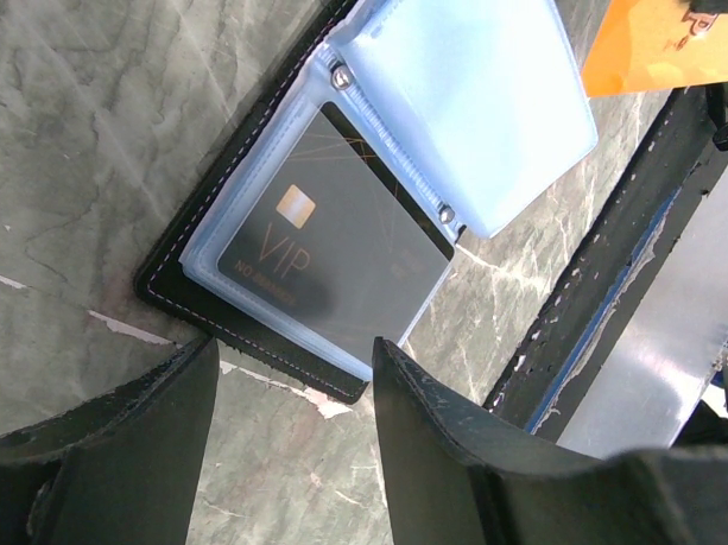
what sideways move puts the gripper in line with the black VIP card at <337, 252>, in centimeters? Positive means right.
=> +1.3
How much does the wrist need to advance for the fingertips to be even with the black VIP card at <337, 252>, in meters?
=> 0.026
